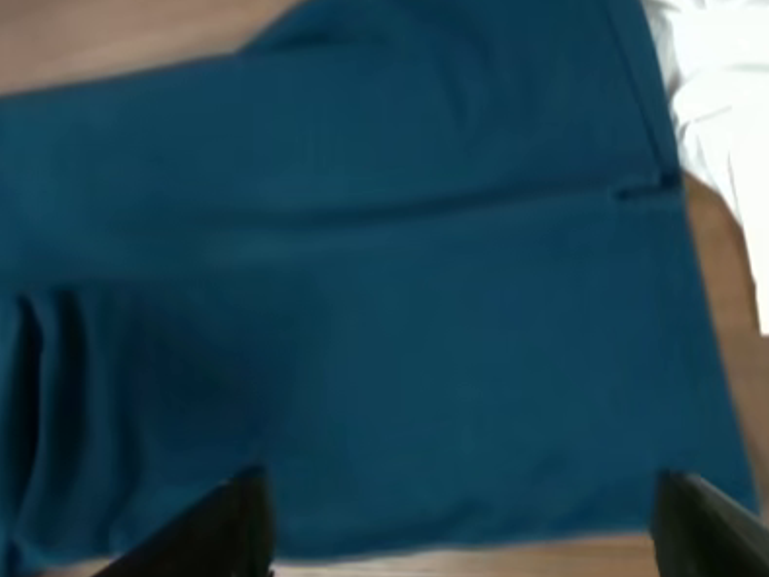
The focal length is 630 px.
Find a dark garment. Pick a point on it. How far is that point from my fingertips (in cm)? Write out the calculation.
Where the fingertips would meet: pixel (475, 497), depth ≈ 9.5 cm
Dark garment: pixel (302, 258), depth ≈ 38.4 cm
Ahead = object depth − fingertip depth = 38.4 − 9.5 = 28.9 cm
Right of the fingertips ≈ -10.6 cm
Down from the fingertips ≈ -3.9 cm
Straight-line distance = √(ahead² + right² + down²) = √(28.9² + (-10.6)² + (-3.9)²) = 31.0 cm
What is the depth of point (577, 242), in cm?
34.1
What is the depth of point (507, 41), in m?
0.33
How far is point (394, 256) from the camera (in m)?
0.37
